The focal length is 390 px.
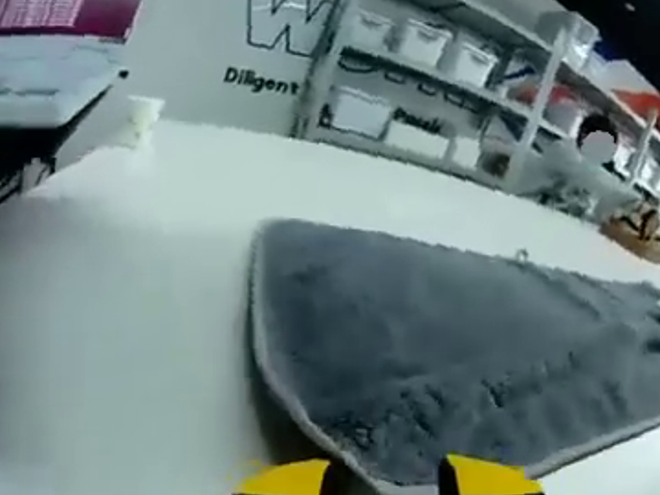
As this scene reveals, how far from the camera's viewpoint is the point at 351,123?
2.419 metres

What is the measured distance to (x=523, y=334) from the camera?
0.272 m

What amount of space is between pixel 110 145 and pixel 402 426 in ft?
2.148

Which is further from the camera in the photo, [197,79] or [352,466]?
[197,79]

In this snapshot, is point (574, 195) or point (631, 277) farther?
point (574, 195)

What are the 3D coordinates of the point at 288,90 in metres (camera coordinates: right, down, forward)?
(-0.316, -1.112, 2.603)

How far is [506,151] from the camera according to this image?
9.934 feet

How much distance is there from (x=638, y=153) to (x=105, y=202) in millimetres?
4078

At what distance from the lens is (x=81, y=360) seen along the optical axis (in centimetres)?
16.2

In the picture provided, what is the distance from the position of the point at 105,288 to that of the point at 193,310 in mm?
65

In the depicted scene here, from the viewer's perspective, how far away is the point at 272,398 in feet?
0.575

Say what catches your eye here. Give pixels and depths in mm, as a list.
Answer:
- grey towel (470, 354): 229 mm

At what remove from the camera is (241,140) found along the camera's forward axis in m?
0.892

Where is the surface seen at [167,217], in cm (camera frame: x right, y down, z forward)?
(-15.7, -3.2, 35.3)

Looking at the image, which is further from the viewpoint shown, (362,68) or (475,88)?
(362,68)

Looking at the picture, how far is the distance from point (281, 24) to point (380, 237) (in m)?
2.553

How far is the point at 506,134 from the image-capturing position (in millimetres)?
3061

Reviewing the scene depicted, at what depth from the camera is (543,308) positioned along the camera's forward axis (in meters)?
0.334
